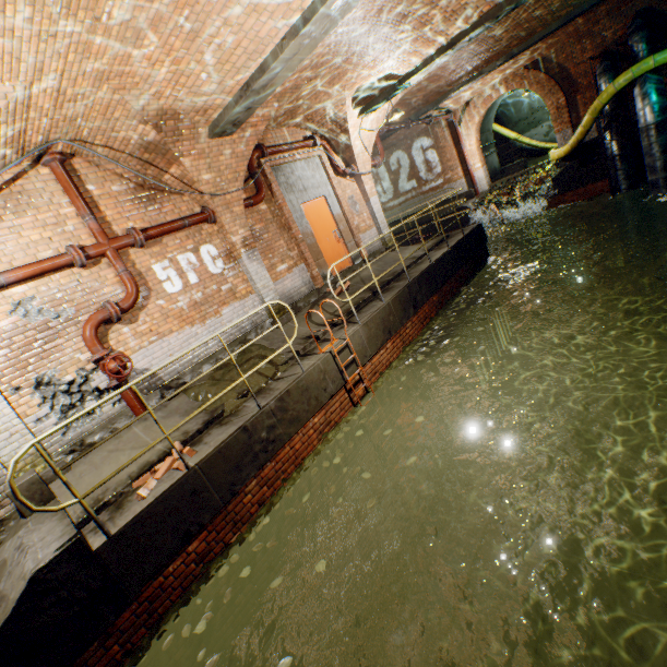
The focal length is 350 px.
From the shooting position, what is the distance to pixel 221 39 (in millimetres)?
4438

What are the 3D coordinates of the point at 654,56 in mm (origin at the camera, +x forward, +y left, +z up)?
(10134, -9447, 8167)

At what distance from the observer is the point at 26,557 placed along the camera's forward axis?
145 inches

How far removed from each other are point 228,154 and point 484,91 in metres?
14.3

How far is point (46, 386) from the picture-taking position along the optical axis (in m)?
5.34

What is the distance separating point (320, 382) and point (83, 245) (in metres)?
4.58

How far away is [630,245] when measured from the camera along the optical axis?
12729mm

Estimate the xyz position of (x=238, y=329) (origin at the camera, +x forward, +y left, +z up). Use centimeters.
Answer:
(766, 207, 10)

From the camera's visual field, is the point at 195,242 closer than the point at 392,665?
No

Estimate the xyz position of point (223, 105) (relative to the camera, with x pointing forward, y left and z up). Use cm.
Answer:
(579, 183, 378)

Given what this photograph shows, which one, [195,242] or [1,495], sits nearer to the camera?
[1,495]

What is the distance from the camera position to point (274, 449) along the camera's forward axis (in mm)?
5285

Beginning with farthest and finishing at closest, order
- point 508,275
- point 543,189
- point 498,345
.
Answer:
point 508,275 → point 543,189 → point 498,345

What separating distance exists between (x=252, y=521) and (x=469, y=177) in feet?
60.4

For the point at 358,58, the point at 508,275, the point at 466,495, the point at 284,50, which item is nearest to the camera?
the point at 284,50

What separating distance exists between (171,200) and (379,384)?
5.53 metres

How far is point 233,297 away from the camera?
7.65m

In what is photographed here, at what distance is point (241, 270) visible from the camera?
788cm

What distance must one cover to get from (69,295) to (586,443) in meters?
11.2

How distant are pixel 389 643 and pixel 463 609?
4.67 ft

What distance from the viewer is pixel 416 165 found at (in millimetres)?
19058

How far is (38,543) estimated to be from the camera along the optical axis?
12.5 ft

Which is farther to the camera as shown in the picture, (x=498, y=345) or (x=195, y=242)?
(x=498, y=345)
